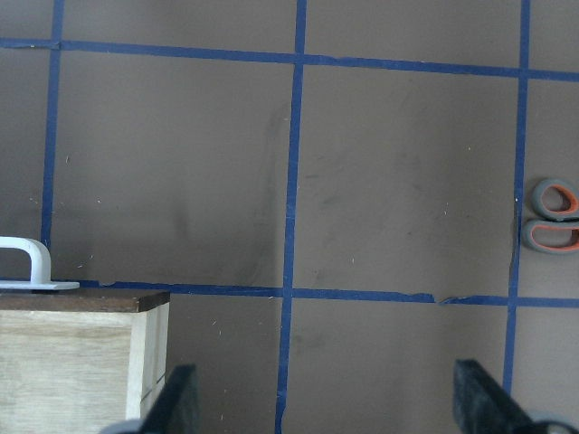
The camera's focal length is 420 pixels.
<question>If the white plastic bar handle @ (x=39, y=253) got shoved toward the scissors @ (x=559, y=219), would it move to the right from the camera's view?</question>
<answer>yes</answer>
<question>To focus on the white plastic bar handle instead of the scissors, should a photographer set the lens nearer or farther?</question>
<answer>nearer</answer>
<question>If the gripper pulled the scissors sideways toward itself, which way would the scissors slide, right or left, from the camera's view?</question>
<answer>left</answer>
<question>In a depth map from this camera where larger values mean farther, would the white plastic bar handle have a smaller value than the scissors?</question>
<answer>yes</answer>
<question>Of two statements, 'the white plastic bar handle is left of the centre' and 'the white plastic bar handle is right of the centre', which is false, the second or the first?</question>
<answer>the second</answer>
